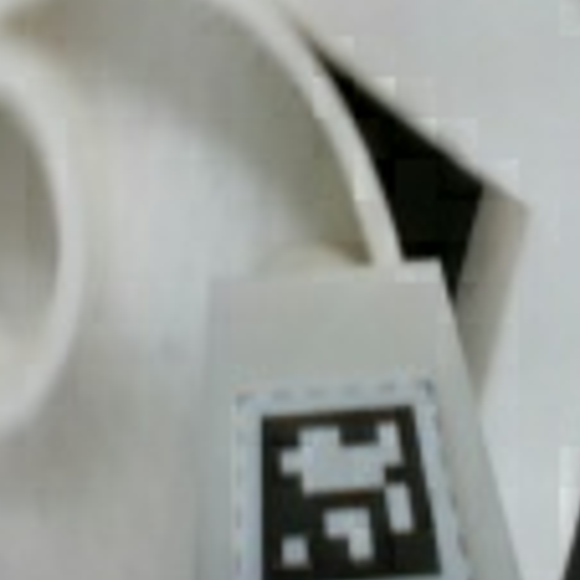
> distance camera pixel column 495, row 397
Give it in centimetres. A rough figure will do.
13 cm
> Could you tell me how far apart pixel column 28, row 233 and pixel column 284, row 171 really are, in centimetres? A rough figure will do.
5 cm
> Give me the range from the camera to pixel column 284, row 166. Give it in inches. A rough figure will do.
6 in
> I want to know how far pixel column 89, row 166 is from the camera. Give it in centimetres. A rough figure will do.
15 cm
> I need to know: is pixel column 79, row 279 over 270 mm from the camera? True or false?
False
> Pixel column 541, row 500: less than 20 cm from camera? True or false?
True
